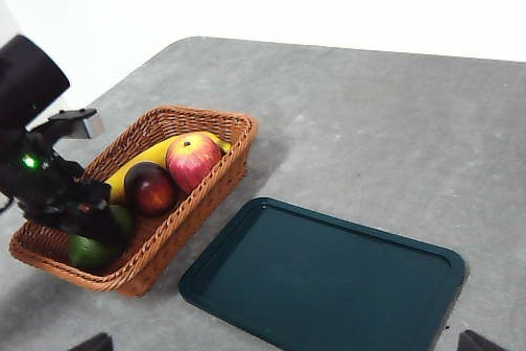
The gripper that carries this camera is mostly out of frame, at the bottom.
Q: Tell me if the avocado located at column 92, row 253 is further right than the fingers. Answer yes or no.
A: No
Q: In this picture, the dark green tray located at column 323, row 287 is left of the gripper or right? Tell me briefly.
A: The dark green tray located at column 323, row 287? right.
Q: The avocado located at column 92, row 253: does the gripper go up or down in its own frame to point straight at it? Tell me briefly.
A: It's down in the gripper's frame.
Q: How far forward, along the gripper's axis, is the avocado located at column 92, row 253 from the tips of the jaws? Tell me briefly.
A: Roughly 371 mm ahead of the tips.
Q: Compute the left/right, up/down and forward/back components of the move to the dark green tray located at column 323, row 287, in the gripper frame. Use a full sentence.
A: Move 38 mm to the right, 150 mm down and 316 mm forward.
